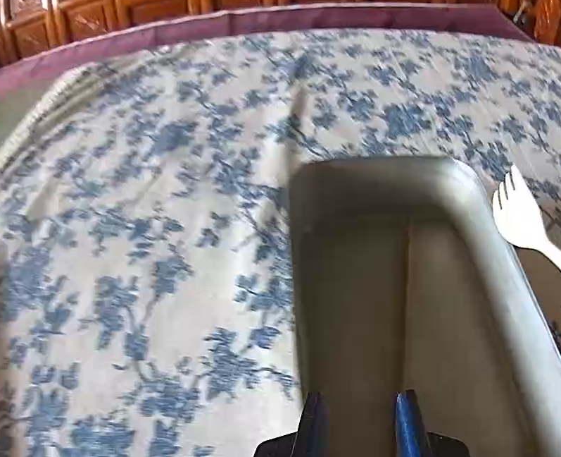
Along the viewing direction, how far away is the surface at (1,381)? About 24.1 centimetres.
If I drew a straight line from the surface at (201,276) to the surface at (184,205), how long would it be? About 7.7 centimetres.
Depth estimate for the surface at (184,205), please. About 34.0 centimetres.
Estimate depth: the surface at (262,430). About 20.7 centimetres.
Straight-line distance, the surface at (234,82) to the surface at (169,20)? About 80.7 centimetres.
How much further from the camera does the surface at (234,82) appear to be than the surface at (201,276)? About 20.7 centimetres.
